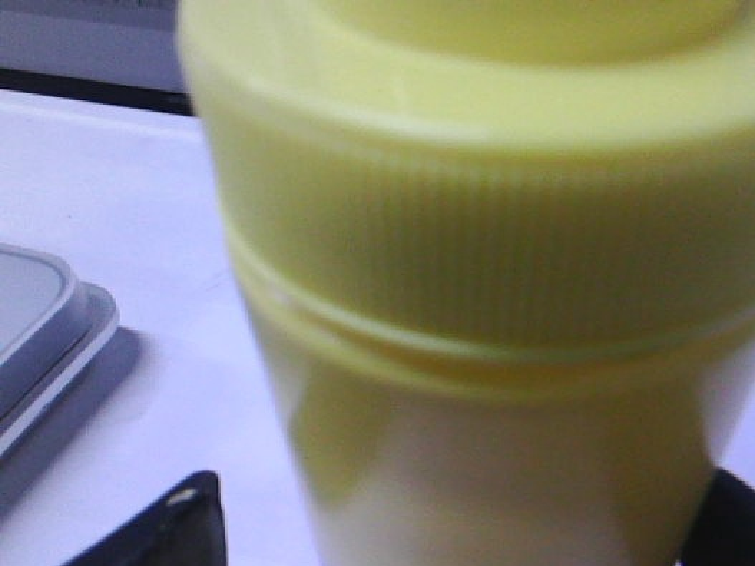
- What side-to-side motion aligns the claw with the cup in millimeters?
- Right by 5 mm.
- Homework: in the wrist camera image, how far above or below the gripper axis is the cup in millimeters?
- Up by 47 mm.
